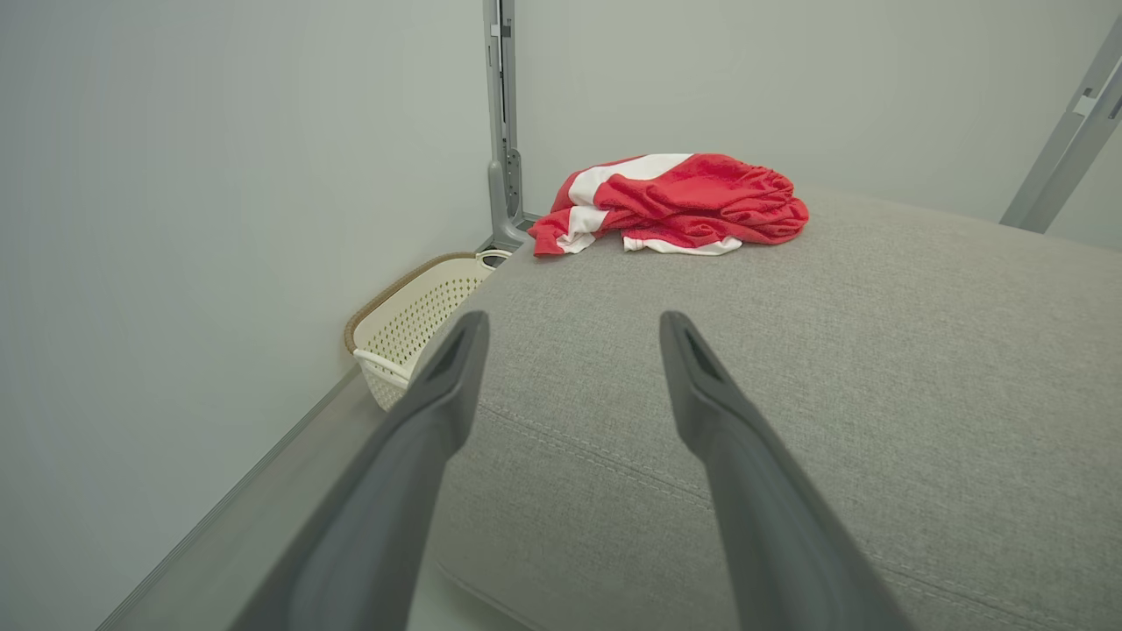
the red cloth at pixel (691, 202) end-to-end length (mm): 242
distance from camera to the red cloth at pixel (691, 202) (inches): 15.1
